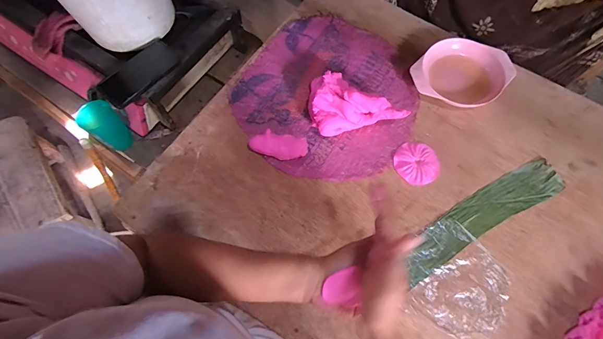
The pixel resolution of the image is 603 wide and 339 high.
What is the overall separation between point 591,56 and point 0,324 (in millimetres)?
817

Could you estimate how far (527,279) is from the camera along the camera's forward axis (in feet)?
1.64

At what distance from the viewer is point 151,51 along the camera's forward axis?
0.69 metres

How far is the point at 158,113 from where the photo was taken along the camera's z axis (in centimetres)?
72.2

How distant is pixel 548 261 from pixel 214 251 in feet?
1.65

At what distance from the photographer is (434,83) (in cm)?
61.6

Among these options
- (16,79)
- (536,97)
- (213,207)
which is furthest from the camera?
(16,79)

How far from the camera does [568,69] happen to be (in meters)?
0.60

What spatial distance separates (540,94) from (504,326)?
0.42m

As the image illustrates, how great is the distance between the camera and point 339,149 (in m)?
0.56

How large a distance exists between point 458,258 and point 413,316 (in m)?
0.11

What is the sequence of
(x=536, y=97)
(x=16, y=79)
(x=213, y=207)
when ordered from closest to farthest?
(x=213, y=207) < (x=536, y=97) < (x=16, y=79)

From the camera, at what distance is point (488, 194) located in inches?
21.36

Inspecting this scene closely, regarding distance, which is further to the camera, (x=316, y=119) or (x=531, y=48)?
(x=531, y=48)

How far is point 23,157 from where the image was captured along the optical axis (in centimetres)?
124.3

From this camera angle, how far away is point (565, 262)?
0.50 meters

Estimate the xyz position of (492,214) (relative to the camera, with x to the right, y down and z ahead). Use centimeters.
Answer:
(31.2, 7.4, 53.0)

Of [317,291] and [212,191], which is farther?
[212,191]

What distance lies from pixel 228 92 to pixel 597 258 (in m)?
0.66

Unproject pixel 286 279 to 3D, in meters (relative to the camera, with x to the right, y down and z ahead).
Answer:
(-0.019, 0.134, 0.394)

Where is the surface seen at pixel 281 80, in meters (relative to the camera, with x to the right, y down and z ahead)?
(-0.037, -0.166, 0.606)

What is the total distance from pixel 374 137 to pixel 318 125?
0.11 m

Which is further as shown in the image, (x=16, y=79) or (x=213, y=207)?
(x=16, y=79)
